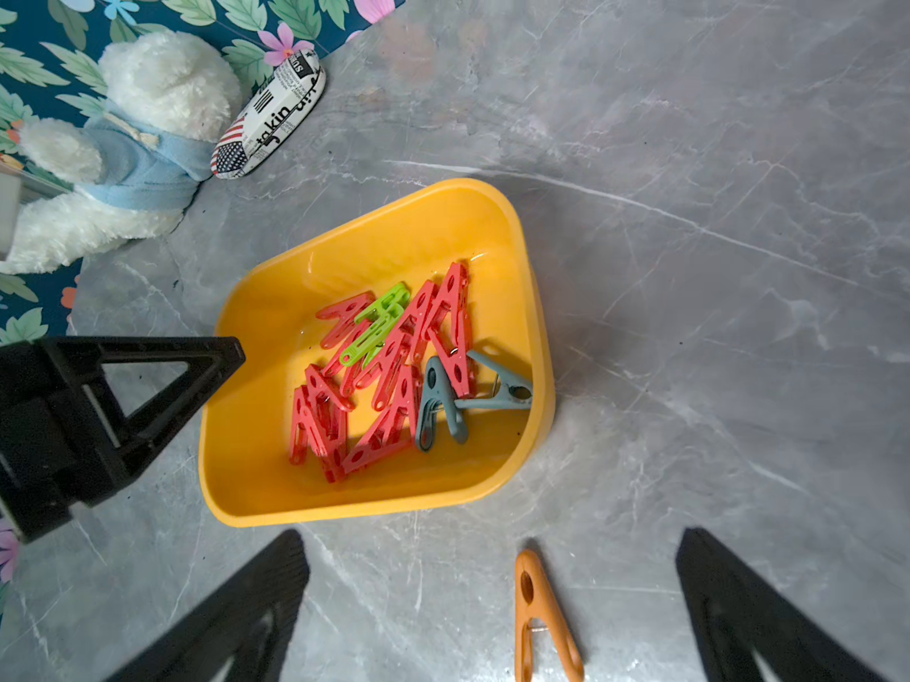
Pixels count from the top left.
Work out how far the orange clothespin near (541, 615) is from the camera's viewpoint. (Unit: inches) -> About 7.6 in.
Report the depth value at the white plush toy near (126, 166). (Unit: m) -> 0.392 m.
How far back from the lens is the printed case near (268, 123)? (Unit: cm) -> About 39.6 cm.
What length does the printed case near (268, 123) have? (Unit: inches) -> 6.3 in end to end.
